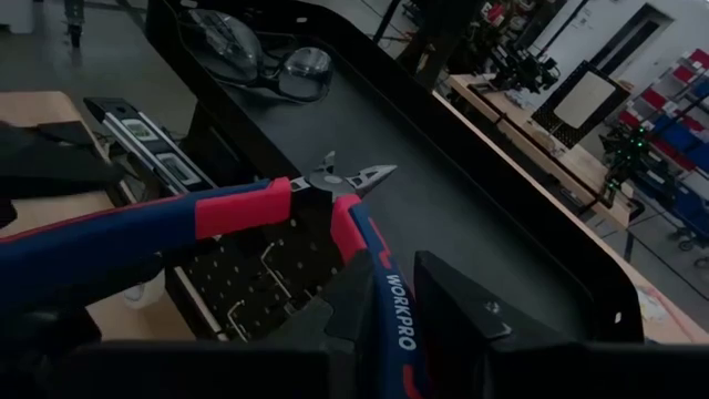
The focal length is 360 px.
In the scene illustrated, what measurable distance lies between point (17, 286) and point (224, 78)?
21.6 cm

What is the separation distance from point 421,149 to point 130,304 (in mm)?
445

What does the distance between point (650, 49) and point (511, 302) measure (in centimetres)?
523.8

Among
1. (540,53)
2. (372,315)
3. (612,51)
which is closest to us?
(372,315)

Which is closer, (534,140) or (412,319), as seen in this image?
(412,319)

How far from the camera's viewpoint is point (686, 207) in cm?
400.2

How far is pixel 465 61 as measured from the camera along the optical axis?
2319 mm

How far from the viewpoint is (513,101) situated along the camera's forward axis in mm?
2268

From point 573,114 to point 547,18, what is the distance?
2.98 meters

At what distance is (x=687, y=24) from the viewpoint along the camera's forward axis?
148.83 inches

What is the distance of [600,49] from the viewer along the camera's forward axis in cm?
421.3

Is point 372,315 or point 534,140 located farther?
point 534,140

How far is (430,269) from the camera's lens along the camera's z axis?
90 millimetres

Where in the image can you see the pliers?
[338, 211]

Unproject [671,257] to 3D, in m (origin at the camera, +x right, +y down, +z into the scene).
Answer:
(3.329, 0.605, 3.770)

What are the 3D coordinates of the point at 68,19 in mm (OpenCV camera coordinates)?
(-1537, -961, 1887)

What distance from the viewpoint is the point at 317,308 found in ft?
0.23

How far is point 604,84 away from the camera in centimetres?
182.1
